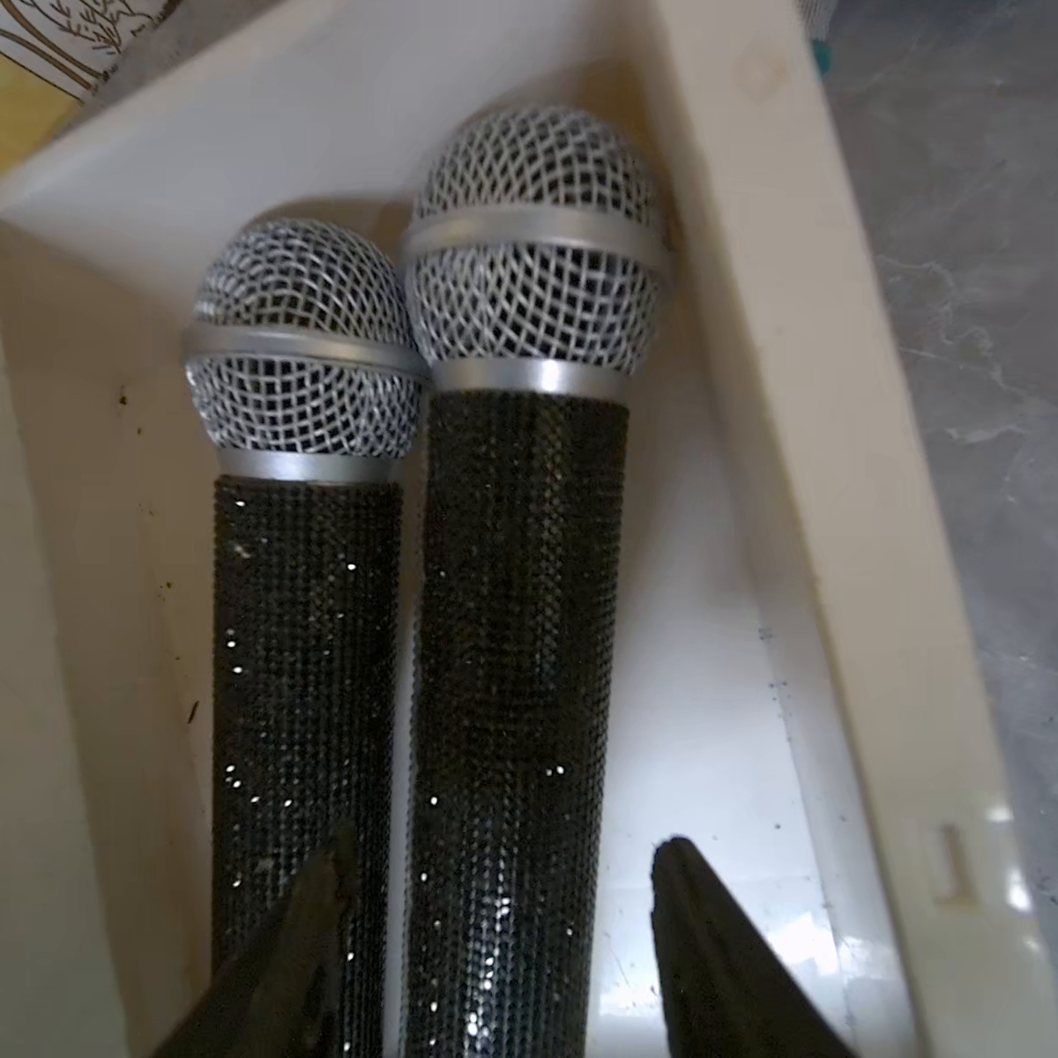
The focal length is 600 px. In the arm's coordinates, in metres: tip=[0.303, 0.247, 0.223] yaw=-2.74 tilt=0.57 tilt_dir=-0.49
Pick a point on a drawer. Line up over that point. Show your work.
Drawer: pixel (811, 459)
Spot straight below the gripper: (657, 630)
Offset right in the image ≈ 0.043 m
Offset up in the image ≈ 0.060 m
Image right, in the arm's axes = (cos(yaw), sin(yaw)) = (cos(-2.74), sin(-2.74)) = (-0.920, -0.391)
Image up, in the arm's axes = (-sin(yaw), cos(yaw)) = (0.391, -0.920)
Move = offset right · image right + offset up · image up = 0.043 · (-0.920, -0.391) + 0.060 · (0.391, -0.920) = (-0.016, -0.072) m
Target = tip + move = (0.303, 0.247) + (-0.016, -0.072) = (0.287, 0.175) m
Distance to move = √((-0.016)² + (-0.072)²) = 0.074 m
Lined up already (within 0.02 m)? 0.074 ≥ 0.02, so no
